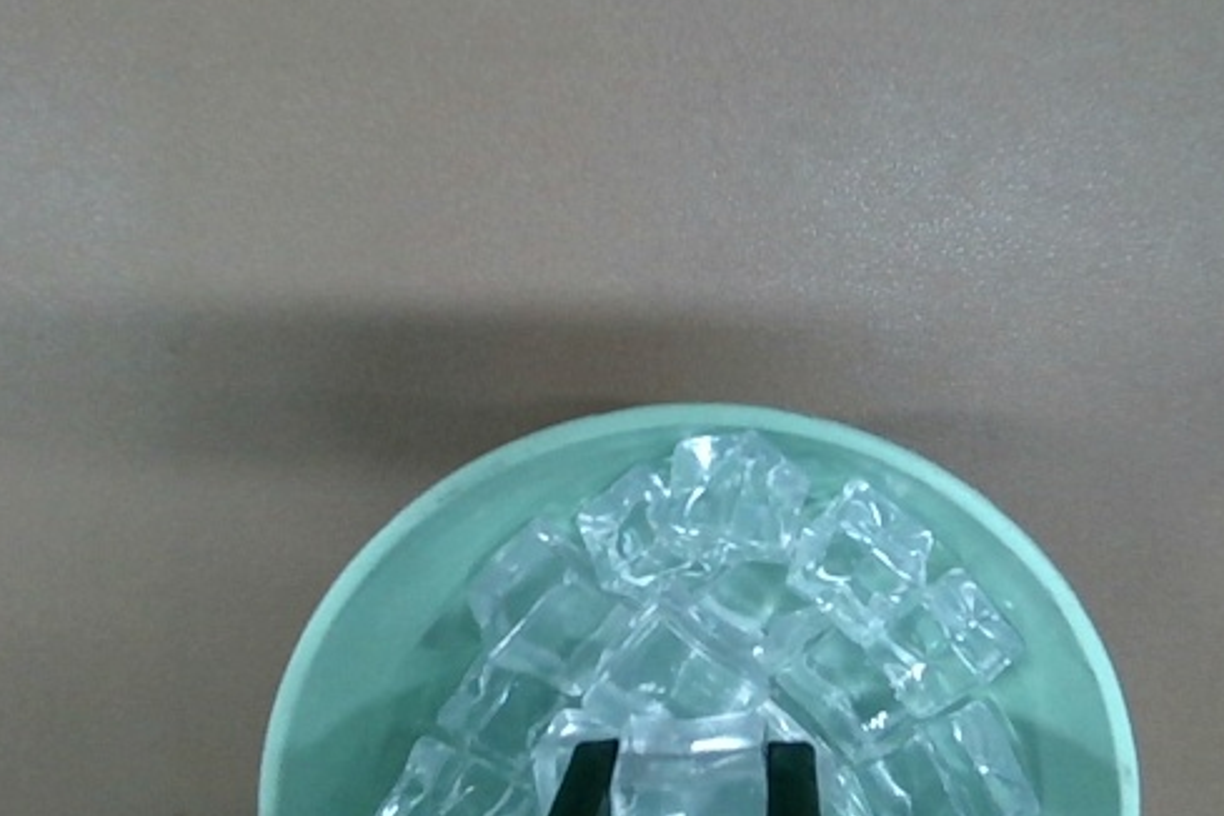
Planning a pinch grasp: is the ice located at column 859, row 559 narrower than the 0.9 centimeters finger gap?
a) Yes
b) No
b)
